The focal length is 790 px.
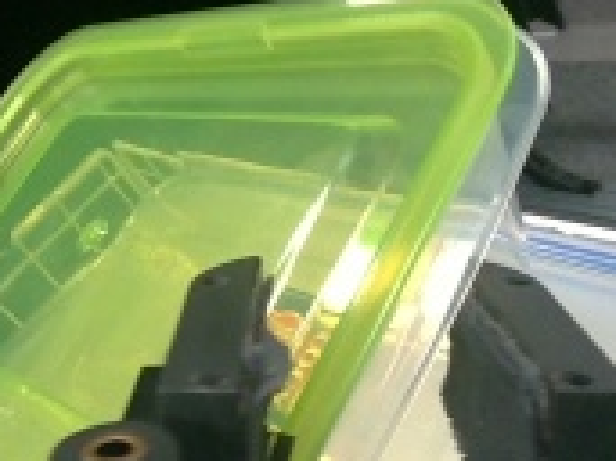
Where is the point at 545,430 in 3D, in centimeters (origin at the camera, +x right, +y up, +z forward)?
(2.3, -1.9, 7.4)

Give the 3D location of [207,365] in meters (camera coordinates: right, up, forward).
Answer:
(-0.010, -0.014, 0.079)

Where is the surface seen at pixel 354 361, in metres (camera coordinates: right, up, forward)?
(0.006, -0.018, 0.103)

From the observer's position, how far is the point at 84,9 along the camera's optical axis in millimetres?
1180

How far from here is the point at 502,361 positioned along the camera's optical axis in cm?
8.3

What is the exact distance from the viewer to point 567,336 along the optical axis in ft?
0.277

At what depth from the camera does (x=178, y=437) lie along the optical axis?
0.073 meters

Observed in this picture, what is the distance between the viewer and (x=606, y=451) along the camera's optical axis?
2.93 inches

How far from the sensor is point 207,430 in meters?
0.074

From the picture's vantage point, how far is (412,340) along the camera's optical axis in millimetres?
107

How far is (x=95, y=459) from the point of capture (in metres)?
0.068

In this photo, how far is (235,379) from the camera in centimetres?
7.6
